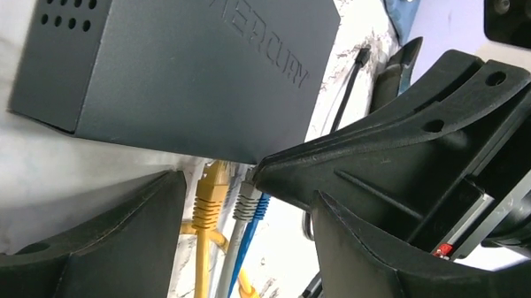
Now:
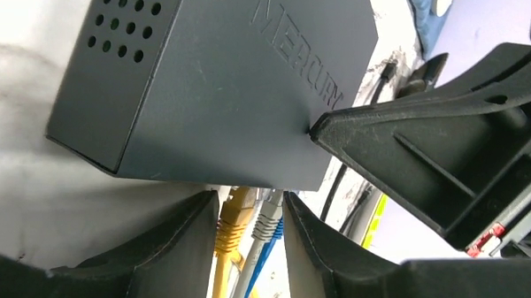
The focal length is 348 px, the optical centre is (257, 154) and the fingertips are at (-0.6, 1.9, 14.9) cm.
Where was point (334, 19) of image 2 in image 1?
out of view
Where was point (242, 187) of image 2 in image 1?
[213, 163]
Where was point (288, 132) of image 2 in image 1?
[254, 104]
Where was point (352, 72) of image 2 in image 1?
[316, 51]
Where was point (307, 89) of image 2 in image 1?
[268, 65]
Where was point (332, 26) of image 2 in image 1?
[284, 3]
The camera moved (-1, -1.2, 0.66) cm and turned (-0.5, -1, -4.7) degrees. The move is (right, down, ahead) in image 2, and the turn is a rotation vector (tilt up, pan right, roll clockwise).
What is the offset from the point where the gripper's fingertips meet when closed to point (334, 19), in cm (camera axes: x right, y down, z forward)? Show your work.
In image 1: out of view, so can't triangulate
Depth by eye ~ 13.4 cm
Right of the camera = (x - centre x) * depth / focal length = (334 - 257) * 13.4 / 348 = 3.0 cm
Down from the camera = (y - centre y) * depth / focal length = (19 - 154) * 13.4 / 348 = -5.2 cm
From the fingertips = (right, down, depth) - fingertips = (3.0, -5.2, 13.4) - (-0.6, 1.9, 14.9) = (3.6, -7.1, -1.5) cm
If I closed now, would that point be between the fingertips? no
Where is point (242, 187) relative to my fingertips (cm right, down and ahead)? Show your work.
In image 1: (213, 163)
Lens distortion: small
Corrected for the turn = (213, 163) rotated by (0.5, 1, 4.7) degrees = (219, 157)
Parallax in y = 157 - 187 = -30 px
Pixels from centre = 157 - 154 = 3 px
Depth = (focal length * move down - pixels from centre * move ahead) / parallax = (348 * (-1.2) - 3 * 0.66) / (-30) = (-417.6 - 1.98) / (-30) = -419.58 / (-30) = 14.0 cm
Right of the camera = (x - centre x) * depth / focal length = (242 - 257) * 14.0 / 348 = -0.6 cm
Down from the camera = (y - centre y) * depth / focal length = (187 - 154) * 14.0 / 348 = 1.3 cm
From the fingertips = (right, down, depth) - fingertips = (-0.6, 1.3, 14.0) - (-0.6, 1.9, 14.9) = (0.0, -0.6, -0.9) cm
If I closed now, would that point be between the fingertips? maybe
